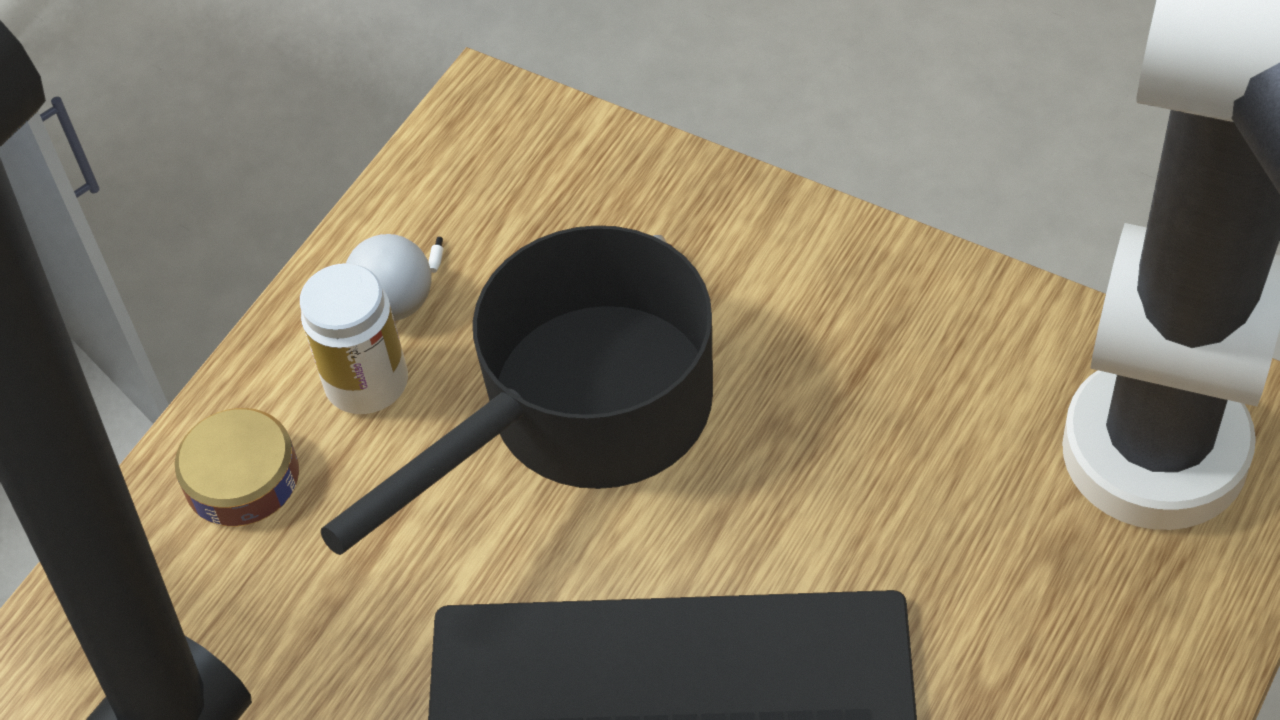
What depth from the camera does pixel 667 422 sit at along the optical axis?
1.436 meters

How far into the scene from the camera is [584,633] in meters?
1.396

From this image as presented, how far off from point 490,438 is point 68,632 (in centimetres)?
33.0

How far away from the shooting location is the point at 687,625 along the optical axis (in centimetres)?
139.5

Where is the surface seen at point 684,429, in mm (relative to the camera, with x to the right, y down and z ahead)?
(32, 50, 1463)

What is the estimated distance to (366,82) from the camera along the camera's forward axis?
9.436 feet

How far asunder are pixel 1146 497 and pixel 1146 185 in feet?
4.435

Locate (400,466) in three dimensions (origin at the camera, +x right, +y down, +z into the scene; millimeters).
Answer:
(-175, 78, 1500)

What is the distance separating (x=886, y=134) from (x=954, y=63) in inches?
6.35

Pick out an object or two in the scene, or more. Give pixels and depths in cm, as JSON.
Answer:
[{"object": "jar", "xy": [353, 338], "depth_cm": 145.2}, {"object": "ball", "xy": [396, 271], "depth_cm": 152.9}]

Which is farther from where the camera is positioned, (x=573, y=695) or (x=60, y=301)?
(x=60, y=301)

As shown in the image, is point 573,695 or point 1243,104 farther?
point 573,695

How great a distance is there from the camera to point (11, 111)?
2.381ft

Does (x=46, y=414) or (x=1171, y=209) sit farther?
(x=1171, y=209)

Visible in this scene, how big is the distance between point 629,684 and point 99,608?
452 mm

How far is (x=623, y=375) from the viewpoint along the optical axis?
1.529 m

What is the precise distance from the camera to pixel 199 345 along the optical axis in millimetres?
2625

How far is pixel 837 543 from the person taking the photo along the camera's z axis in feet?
4.719
